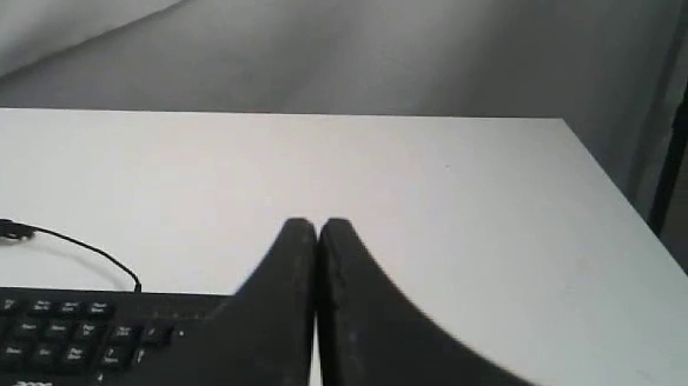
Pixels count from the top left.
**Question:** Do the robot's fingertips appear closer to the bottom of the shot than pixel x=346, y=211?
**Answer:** yes

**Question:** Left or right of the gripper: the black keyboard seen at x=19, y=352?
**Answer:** left

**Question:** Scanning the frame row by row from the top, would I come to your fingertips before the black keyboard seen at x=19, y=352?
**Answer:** yes

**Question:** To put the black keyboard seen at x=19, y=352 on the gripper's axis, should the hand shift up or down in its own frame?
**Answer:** down

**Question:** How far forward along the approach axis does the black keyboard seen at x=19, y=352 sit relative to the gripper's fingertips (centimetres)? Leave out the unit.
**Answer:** 19

